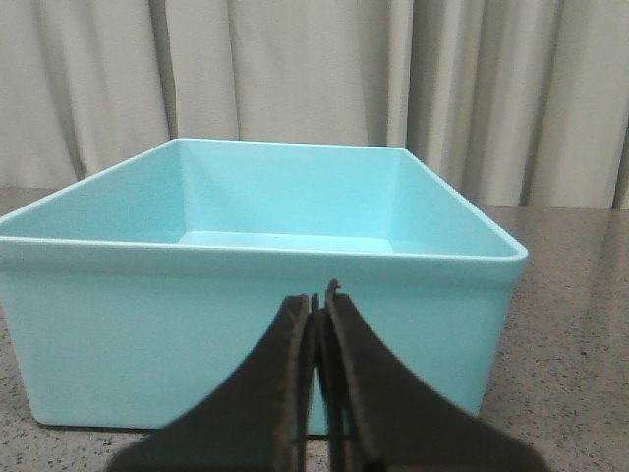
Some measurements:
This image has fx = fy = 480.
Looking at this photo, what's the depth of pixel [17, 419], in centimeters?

The camera is 24.3cm from pixel [17, 419].

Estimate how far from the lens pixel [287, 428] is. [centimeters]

Roughly 6.0cm.

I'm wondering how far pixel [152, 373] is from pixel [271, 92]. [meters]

Around 0.509m, point to point.

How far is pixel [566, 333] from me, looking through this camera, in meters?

Its depth is about 0.338m.

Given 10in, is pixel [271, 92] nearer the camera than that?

No.

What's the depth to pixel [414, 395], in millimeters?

That's 69mm.

